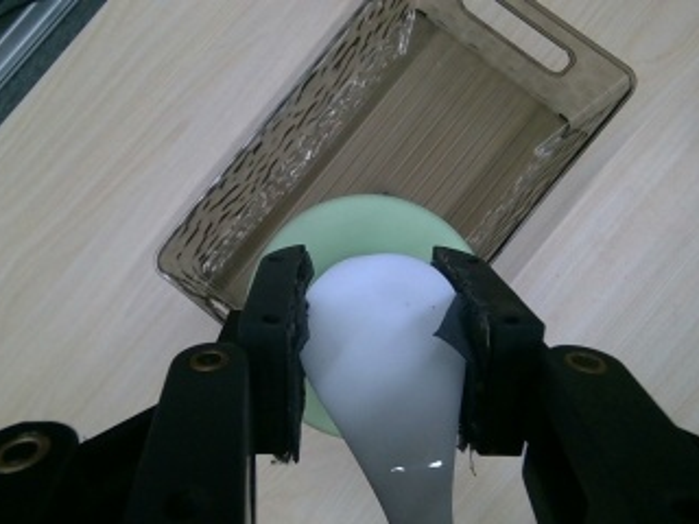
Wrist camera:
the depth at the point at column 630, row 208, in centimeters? The point at column 630, row 208 sits about 34.5 cm away.
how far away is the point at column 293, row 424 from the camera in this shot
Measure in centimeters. I'd say 8.3 cm.
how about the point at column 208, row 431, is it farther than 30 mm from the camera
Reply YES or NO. YES
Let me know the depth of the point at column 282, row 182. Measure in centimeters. Close to 34.8 cm.
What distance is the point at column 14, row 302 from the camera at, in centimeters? Around 35.1 cm.
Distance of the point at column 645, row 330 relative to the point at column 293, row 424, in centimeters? About 33.8 cm apart.
